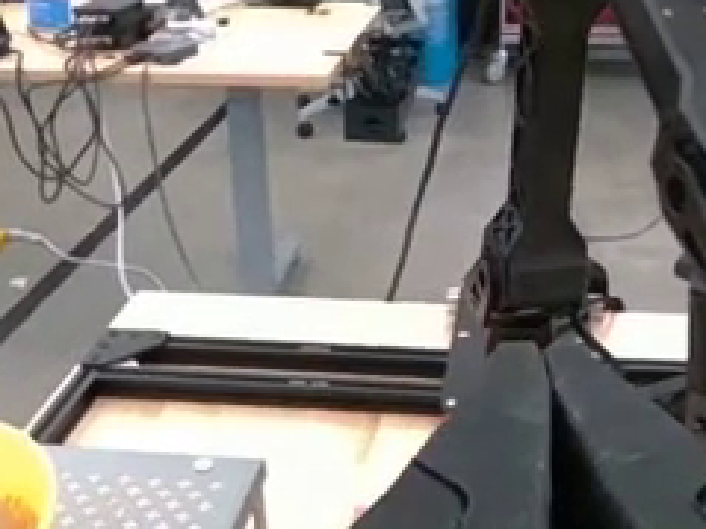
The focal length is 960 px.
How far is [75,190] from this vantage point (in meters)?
3.385

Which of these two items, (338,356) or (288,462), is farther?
(338,356)

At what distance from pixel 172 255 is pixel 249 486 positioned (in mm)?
2536

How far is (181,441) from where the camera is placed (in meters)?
0.789

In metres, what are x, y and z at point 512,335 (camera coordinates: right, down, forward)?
(0.129, 0.057, 0.763)

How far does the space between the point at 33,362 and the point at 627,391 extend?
101.42 inches

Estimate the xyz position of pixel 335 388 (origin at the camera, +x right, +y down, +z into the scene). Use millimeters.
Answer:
(-13, 105, 821)

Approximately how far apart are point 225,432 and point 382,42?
5.898 ft

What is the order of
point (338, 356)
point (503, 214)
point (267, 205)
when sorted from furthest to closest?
point (267, 205) > point (338, 356) > point (503, 214)

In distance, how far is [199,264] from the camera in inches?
115.66

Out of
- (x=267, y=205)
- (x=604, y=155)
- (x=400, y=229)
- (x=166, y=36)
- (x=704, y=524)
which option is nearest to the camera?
(x=704, y=524)

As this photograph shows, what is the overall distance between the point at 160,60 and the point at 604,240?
1.605m

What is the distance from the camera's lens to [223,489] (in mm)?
497

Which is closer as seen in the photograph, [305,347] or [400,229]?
[305,347]

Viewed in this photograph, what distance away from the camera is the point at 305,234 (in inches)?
122.53

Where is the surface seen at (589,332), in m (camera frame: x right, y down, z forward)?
(0.202, 0.058, 0.801)

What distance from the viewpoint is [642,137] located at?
12.754ft

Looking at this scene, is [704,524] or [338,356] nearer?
[704,524]

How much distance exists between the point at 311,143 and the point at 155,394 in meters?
3.067

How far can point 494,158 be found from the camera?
370.5 centimetres

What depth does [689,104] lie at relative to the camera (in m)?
0.420

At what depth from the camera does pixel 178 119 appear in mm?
3999
